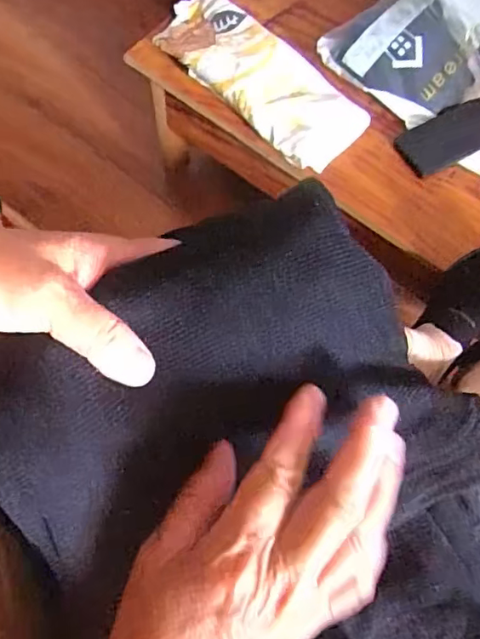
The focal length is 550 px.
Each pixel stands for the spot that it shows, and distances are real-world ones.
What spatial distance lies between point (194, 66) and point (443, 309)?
1.755ft

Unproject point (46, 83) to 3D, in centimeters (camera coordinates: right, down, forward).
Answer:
(-43.1, -52.5, 122.5)

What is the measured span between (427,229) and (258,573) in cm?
70.3

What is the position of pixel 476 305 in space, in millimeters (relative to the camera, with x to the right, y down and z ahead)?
(313, -19, 725)

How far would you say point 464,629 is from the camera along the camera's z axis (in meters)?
0.29

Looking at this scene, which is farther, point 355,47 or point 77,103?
point 77,103

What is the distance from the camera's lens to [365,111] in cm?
87.4

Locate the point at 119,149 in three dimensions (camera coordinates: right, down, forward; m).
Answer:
(-0.285, -0.402, 1.299)

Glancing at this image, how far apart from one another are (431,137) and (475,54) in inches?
8.36

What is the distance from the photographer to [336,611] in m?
0.24

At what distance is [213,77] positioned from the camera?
0.86 metres

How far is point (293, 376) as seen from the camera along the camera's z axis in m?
0.26

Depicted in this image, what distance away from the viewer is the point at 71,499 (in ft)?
0.79

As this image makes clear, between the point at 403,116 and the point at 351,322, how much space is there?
74.1 centimetres

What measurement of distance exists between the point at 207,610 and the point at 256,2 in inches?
41.65

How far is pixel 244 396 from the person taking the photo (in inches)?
10.30

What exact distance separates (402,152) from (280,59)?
0.24 m

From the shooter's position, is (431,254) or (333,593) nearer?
(333,593)

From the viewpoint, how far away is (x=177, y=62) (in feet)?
2.87

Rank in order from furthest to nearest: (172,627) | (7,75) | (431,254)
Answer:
(7,75)
(431,254)
(172,627)

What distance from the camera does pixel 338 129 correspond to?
2.777 ft

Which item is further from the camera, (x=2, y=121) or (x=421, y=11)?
(x=2, y=121)

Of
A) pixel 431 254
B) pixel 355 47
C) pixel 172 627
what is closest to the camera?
pixel 172 627
